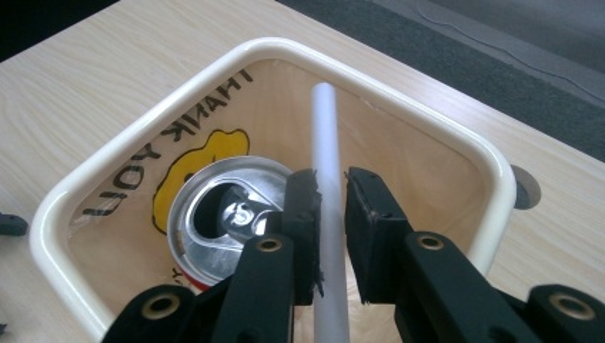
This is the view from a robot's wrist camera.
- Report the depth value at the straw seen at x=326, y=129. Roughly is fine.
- 12cm.
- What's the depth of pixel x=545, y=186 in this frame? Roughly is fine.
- 30cm.
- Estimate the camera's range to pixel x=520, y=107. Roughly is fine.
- 118cm.
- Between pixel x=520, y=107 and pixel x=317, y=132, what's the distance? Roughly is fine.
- 137cm.
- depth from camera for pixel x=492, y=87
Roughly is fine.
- 123cm.
